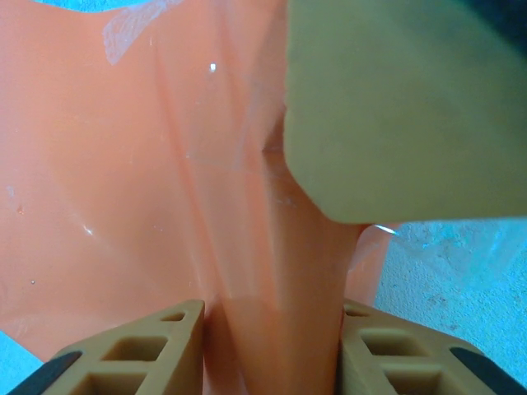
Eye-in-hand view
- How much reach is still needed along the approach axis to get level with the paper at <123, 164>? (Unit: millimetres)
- Estimated 44 mm.
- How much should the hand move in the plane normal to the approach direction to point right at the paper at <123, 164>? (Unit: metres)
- You'd move 0.054 m left and 0.030 m up.
